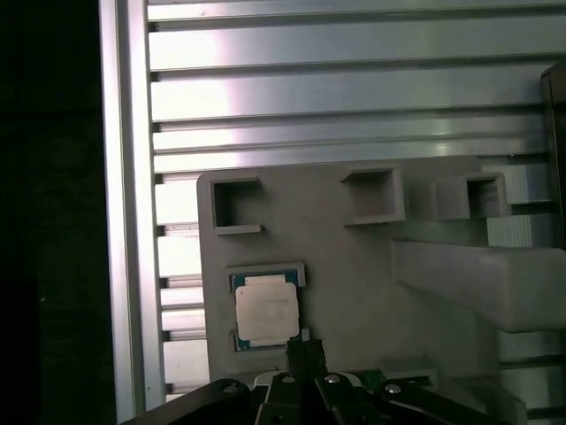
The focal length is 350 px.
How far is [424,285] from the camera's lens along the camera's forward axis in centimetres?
21.1

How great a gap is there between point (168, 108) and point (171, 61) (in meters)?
0.037

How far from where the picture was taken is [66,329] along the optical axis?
107.1 centimetres

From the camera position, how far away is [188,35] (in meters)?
0.272

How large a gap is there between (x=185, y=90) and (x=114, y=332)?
7.54 inches

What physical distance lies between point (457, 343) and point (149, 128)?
0.286 metres

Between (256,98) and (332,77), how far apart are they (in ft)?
0.202

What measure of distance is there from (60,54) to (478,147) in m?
1.251

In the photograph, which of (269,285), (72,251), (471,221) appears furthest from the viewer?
(72,251)

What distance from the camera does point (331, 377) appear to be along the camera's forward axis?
11.3cm

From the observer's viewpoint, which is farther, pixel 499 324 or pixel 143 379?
pixel 143 379

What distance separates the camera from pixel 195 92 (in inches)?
10.62

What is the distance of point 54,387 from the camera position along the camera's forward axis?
106.6cm

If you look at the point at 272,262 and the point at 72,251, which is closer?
the point at 272,262

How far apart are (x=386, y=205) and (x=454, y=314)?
101mm

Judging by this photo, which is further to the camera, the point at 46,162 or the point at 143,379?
the point at 46,162

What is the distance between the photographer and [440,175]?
0.267 meters

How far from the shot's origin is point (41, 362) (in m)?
1.067

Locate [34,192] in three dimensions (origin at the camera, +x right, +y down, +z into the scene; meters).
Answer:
(-0.773, -0.077, 1.081)

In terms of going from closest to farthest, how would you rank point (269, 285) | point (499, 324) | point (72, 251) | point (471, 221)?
point (499, 324) → point (269, 285) → point (471, 221) → point (72, 251)

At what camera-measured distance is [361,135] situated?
0.273 m

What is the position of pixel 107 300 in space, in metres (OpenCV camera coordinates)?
(-0.538, 0.256, 1.072)

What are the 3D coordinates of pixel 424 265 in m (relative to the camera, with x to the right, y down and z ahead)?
(0.085, 0.029, 0.210)
